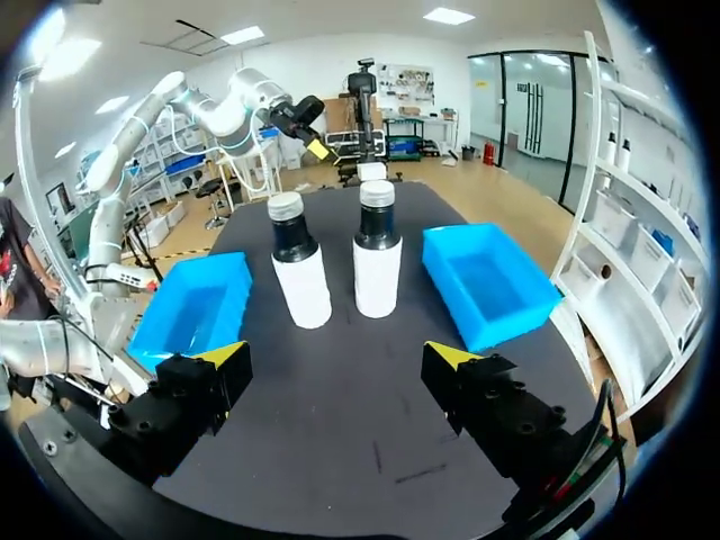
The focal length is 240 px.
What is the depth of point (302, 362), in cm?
30.4
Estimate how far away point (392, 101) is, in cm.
373.3
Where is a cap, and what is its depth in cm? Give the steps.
Pixel: (376, 191)
Endpoints: (360, 194), (394, 194)
Size in pixels = 394 − 360 = 34 px
Physical size ≈ 3.7 cm
Distance from the camera = focal length × physical size ÷ size in pixels = 240 × 3.7 ÷ 34 = 26.1 cm
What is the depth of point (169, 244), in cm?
223.5
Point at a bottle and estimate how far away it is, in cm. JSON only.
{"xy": [296, 253], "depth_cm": 27.1}
